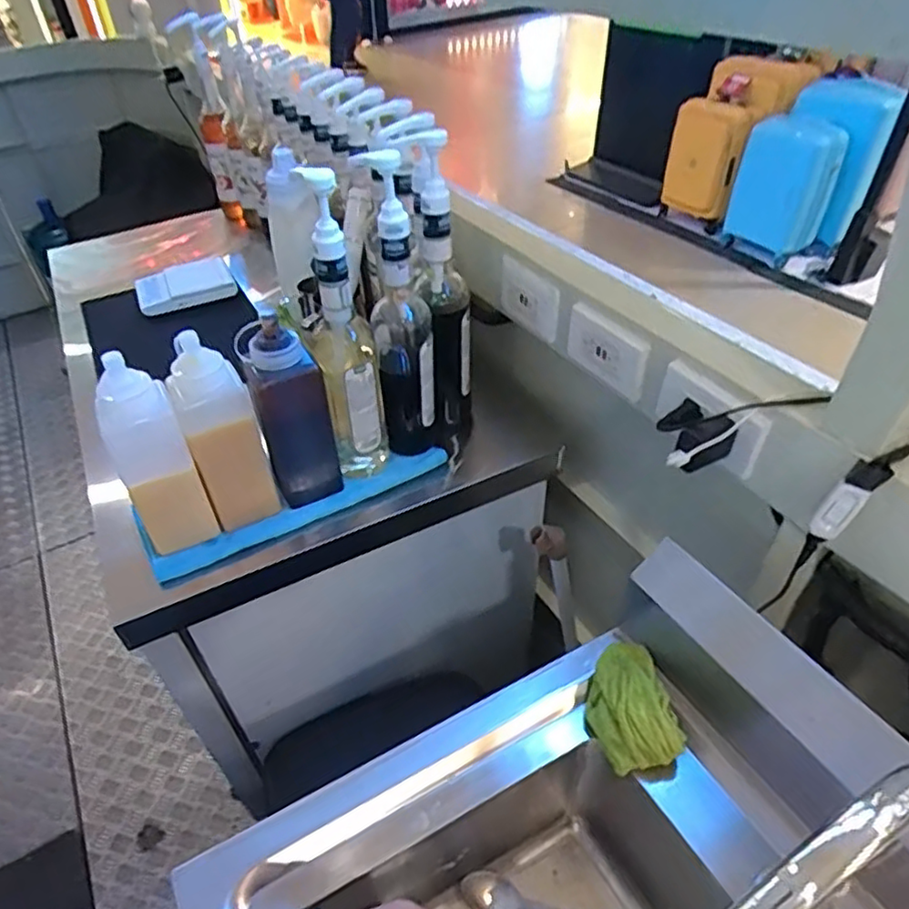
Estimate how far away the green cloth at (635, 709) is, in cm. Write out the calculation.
Edge pixels: (610, 644), (664, 770)
True span ~ 12.6 cm
Span in the image = sqrt((664 - 610)**2 + (770 - 644)**2) = 137 px
Focal length ~ 640 px
Distance = focal length * true span / span in the image = 640 * 12.6 / 137 = 58.9 cm
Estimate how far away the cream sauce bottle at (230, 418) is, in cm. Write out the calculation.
Edge pixels: (184, 331), (258, 521)
True span ~ 24.1 cm
Span in the image = sqrt((258 - 184)**2 + (521 - 331)**2) = 204 px
Distance = focal length * true span / span in the image = 640 * 24.1 / 204 = 75.6 cm
